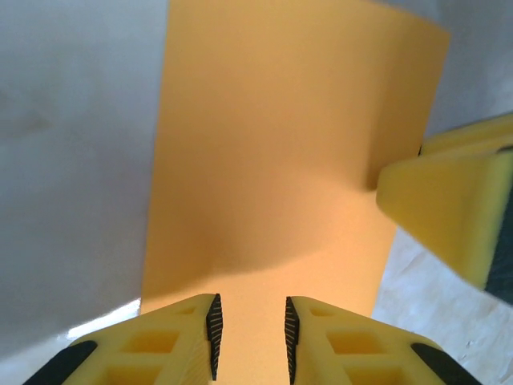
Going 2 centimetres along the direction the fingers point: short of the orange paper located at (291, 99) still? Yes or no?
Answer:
yes
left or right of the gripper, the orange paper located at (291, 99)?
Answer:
From what I can see, right.
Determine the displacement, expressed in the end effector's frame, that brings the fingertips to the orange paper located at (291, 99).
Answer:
Go 1.3 centimetres right, 5.4 centimetres up and 4.3 centimetres forward.
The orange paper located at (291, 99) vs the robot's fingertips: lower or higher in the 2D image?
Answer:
The orange paper located at (291, 99) is higher in the 2D image.
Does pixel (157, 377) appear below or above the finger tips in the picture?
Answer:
Pixel (157, 377) appears below the finger tips in the picture.
